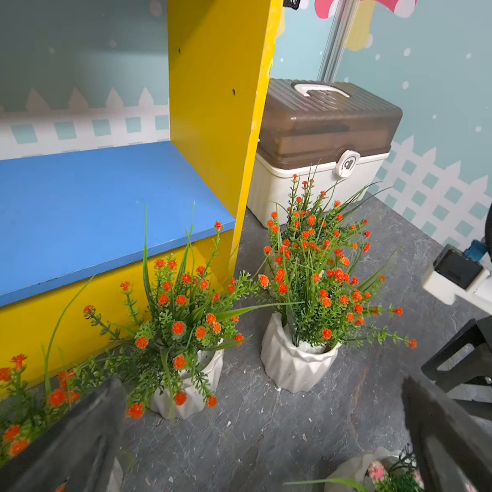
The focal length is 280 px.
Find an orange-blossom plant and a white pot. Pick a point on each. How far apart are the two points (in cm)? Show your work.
Orange-blossom plant: at (322, 310), depth ≈ 26.0 cm
White pot: at (295, 367), depth ≈ 31.2 cm
Difference across the image ≈ 7.7 cm
Depth difference = 31.2 - 26.0 = 5.2 cm
Total distance = √(difference across the image² + depth difference²) = √(7.7² + 5.2²) = 9.3 cm
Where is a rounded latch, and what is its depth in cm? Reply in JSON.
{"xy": [349, 158], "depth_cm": 52.3}
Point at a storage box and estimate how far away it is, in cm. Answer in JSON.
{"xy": [328, 125], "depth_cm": 47.0}
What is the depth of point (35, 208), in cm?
28.3
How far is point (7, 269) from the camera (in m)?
0.232
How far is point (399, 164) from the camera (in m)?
0.718
